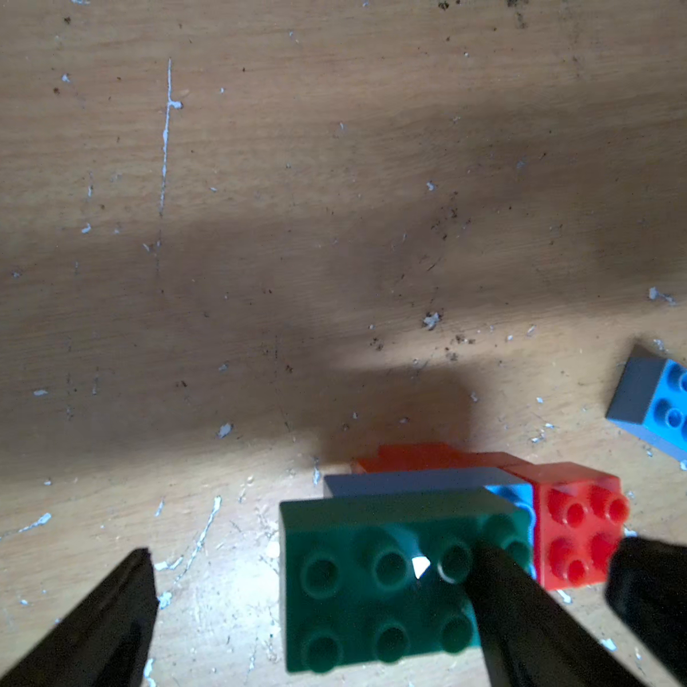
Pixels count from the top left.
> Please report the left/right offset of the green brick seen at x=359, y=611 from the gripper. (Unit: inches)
0.4 in to the right
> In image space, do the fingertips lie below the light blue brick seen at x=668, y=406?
Yes
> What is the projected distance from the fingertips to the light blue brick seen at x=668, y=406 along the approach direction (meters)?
About 0.068 m
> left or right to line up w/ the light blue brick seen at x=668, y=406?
Right
